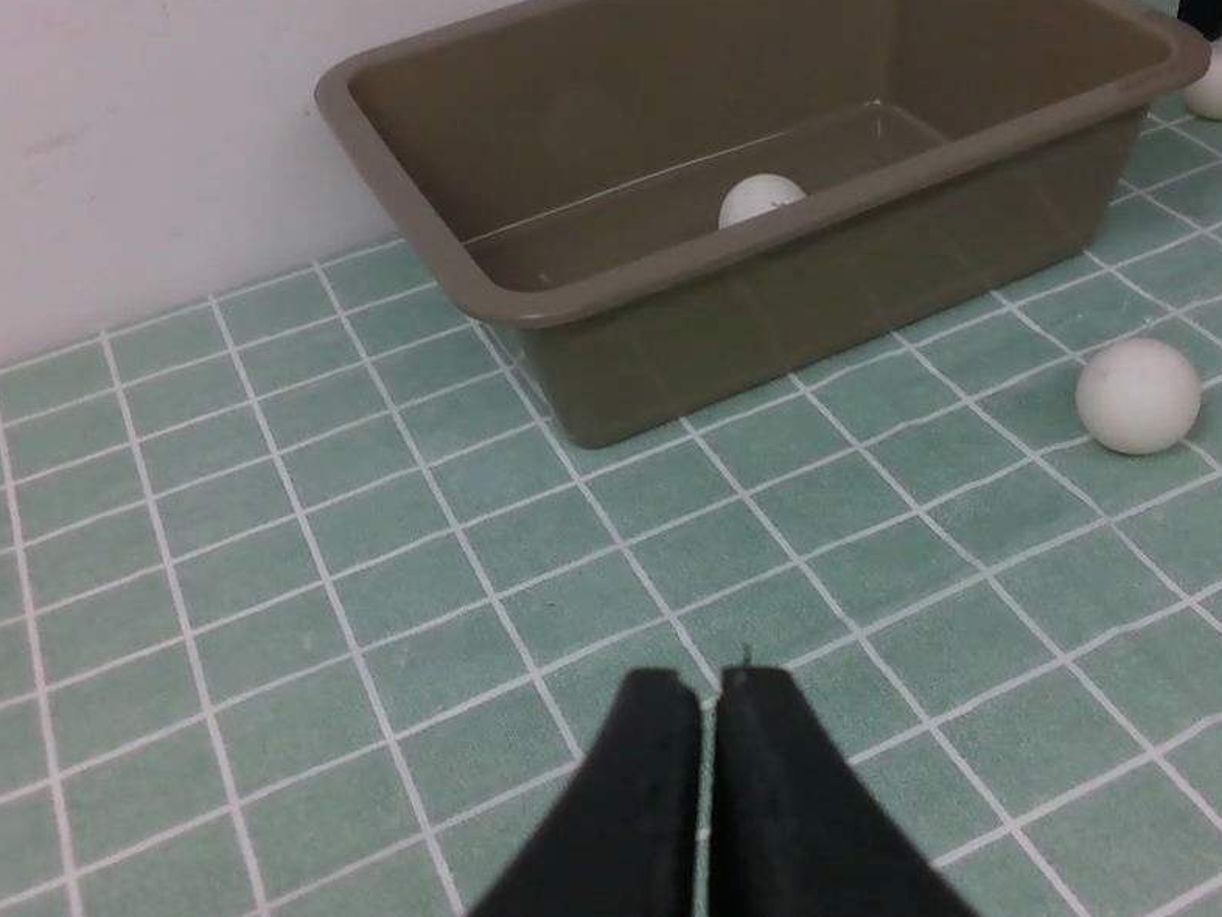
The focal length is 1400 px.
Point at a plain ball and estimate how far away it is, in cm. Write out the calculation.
Position in the image: (1141, 383)
Opposite edges: (1138, 339), (1138, 454)
Span in the image = 454 - 339 = 115 px
Actual span ≈ 4.0 cm
Depth = focal length * actual span / span in the image = 1400 * 4.0 / 115 = 48.7 cm
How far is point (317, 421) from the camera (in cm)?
56.4
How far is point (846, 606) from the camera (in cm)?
45.8
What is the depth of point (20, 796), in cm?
43.7
